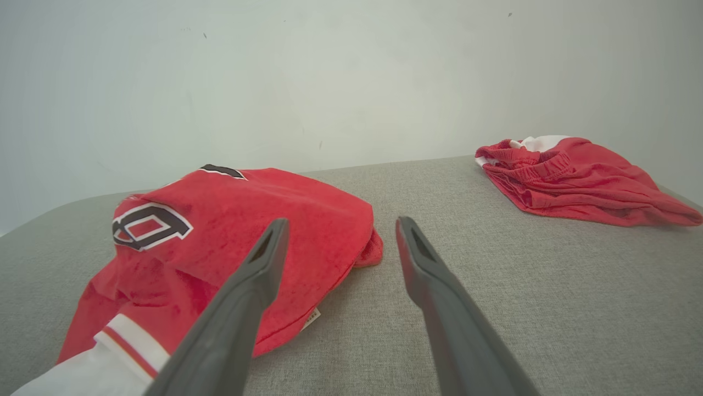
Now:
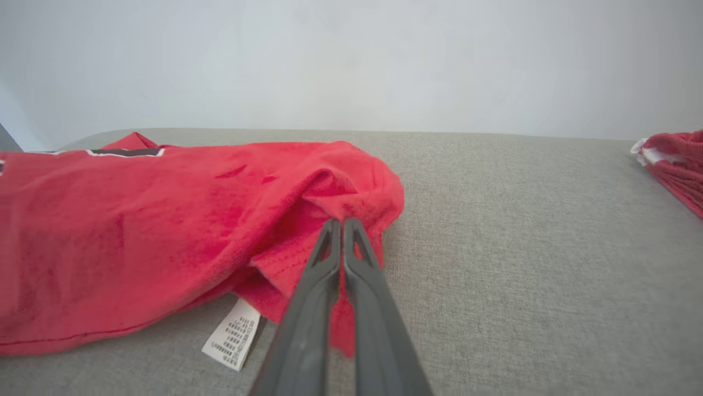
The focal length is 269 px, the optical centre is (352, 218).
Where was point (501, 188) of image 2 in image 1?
[384, 196]
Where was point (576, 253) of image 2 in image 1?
[420, 226]
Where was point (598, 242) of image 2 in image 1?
[434, 218]
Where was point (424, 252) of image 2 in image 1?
hidden
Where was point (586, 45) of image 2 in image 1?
[452, 91]
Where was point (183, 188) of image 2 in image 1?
hidden
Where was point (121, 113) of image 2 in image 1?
[83, 181]
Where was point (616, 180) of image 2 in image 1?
[459, 180]
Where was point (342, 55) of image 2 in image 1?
[278, 116]
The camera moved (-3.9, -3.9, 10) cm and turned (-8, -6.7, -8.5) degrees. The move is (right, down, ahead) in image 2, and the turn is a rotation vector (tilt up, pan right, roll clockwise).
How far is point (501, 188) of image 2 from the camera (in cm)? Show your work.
Match in image 1: (384, 196)
Lens distortion: small
With the camera's turn undone = (384, 196) rotated by (8, 6.7, 8.5) degrees = (423, 164)
Shift in x = 423 − 501 = -78 px
Pixels from centre = 423 − 352 = 71 px
Depth = (focal length × move right − pixels from centre × move ahead) / shift = (269 × (-3.9) − 71 × 10) / (-78) = (-1049.1 − 710) / (-78) = -1759.1 / (-78) = 22.6 cm
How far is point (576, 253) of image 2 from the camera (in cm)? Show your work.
Match in image 1: (420, 226)
Lens distortion: small
With the camera's turn undone = (420, 226) rotated by (8, 6.7, 8.5) degrees = (456, 201)
Shift in x = 456 − 576 = -120 px
Pixels from centre = 456 − 352 = 104 px
Depth = (focal length × move right − pixels from centre × move ahead) / shift = (269 × (-3.9) − 104 × 10) / (-120) = (-1049.1 − 1040) / (-120) = -2089.1 / (-120) = 17.4 cm
